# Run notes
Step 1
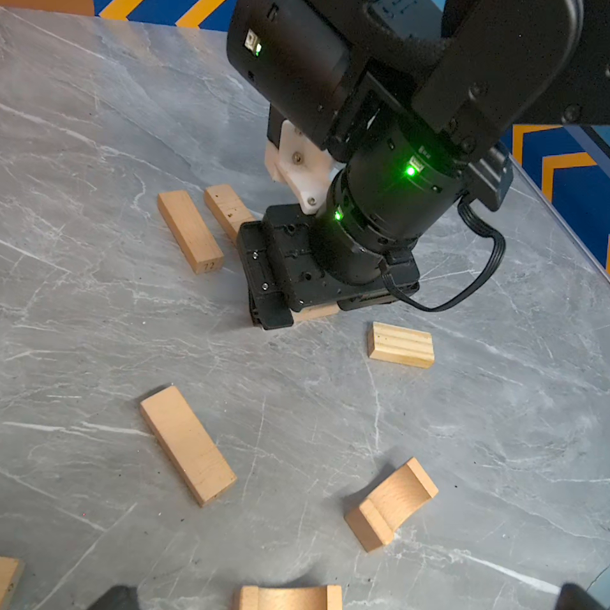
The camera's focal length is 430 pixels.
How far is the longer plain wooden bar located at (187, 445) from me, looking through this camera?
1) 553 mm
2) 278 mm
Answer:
2
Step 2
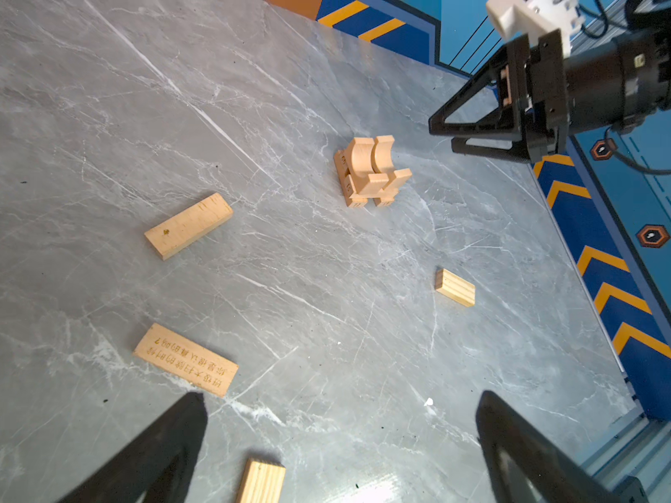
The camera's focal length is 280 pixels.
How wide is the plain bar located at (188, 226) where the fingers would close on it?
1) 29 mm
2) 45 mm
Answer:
1
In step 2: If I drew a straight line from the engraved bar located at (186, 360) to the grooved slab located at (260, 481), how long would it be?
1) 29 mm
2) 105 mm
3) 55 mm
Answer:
2
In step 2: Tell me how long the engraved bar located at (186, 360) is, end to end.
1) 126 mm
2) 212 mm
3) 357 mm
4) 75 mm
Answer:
4
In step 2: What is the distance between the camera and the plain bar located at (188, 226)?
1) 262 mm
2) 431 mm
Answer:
1
